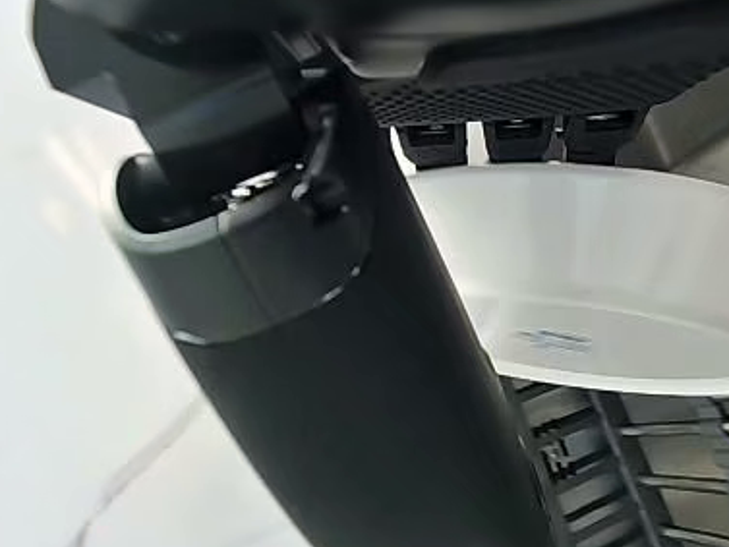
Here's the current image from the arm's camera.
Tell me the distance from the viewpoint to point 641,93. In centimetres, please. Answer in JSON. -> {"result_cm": 8.0}
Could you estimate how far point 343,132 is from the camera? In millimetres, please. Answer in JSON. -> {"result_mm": 67}
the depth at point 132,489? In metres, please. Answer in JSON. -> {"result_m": 0.466}
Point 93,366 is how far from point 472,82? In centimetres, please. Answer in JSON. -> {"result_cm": 47.8}
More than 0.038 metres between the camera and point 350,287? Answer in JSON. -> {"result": true}
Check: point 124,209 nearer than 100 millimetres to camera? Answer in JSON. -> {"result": true}
